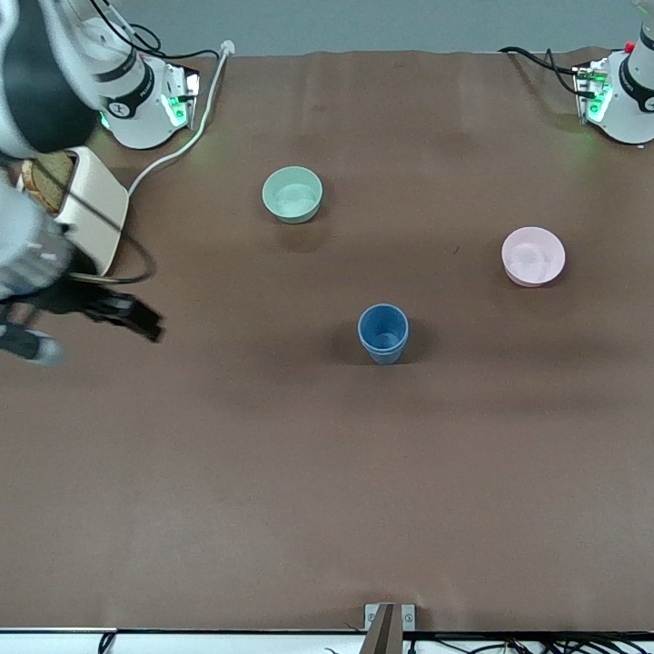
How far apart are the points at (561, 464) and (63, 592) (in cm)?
86.4
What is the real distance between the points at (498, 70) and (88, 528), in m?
1.247
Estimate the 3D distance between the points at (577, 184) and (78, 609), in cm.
121.1
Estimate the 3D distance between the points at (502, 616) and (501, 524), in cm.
14.1
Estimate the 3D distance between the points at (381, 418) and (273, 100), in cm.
75.9
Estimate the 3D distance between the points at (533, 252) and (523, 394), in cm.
29.2
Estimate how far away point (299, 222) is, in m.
1.222
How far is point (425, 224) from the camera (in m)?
1.229
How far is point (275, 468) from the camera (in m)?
1.058
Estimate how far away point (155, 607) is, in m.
0.978
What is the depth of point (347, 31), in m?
2.482
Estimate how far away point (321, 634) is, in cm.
96.7
